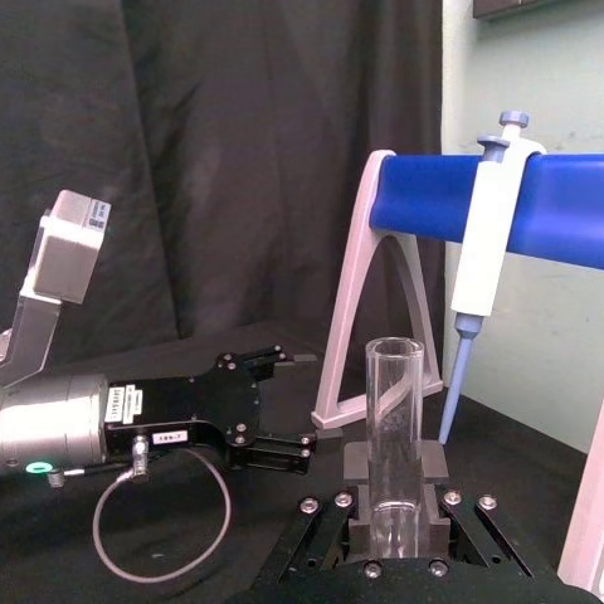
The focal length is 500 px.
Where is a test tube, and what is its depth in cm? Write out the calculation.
Position in the image: (385, 475)
Edges: (368, 447), (419, 447)
Size in pixels = 419 - 368 = 51 px
Physical size ≈ 1.5 cm
Depth = focal length · physical size / size in pixels = 500 · 1.5 / 51 = 14.7 cm
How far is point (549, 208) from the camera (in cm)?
32.0
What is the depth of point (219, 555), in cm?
35.7
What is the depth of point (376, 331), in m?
0.96
